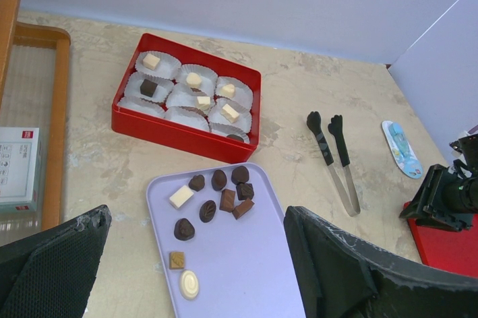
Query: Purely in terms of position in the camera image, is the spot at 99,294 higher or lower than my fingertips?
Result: Lower
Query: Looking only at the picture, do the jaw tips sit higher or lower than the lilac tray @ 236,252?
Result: Higher
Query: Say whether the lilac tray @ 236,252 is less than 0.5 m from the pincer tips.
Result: Yes
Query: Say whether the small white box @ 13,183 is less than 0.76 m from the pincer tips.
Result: Yes
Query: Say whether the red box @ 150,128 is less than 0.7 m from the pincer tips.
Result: Yes
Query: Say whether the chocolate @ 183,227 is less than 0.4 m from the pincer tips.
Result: Yes
